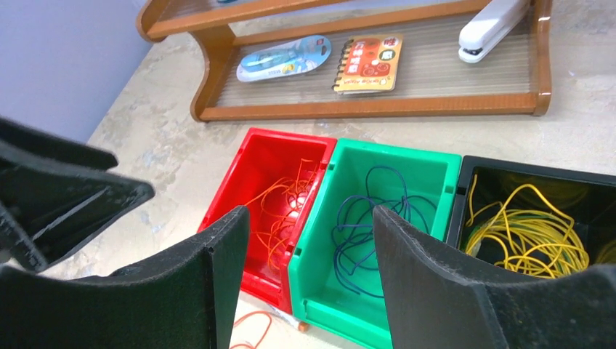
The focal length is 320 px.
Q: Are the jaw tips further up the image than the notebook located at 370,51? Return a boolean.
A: false
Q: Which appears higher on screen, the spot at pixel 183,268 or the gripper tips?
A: the gripper tips
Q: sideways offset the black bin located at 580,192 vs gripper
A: right by 210mm
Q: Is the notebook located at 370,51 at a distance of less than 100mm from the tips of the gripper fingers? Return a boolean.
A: false
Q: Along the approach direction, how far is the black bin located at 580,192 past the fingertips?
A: approximately 62mm
